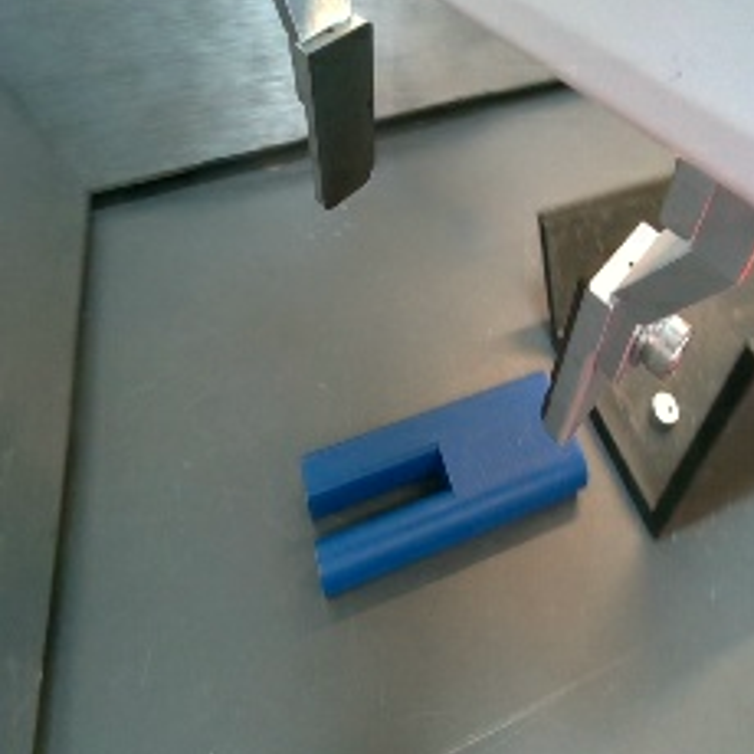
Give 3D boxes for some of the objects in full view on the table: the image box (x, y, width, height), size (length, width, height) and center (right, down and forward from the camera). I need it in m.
blue plastic block: [302, 374, 285, 223], [0.097, 0.039, 0.015], [0.025, 0.030, 0.189] m

